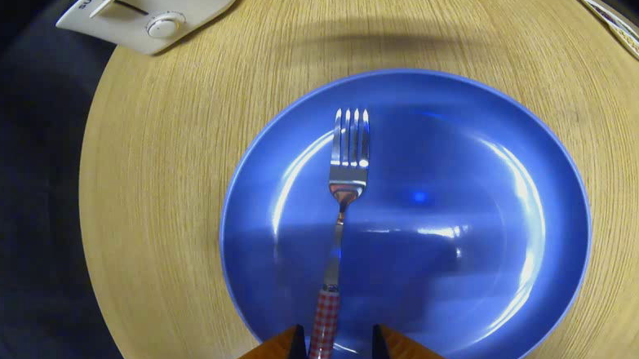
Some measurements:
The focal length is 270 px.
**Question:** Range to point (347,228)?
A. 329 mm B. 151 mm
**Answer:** B

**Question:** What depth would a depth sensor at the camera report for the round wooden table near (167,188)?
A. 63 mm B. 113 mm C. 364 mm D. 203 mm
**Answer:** D

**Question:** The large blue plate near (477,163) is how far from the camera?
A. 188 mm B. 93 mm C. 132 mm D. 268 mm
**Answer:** C

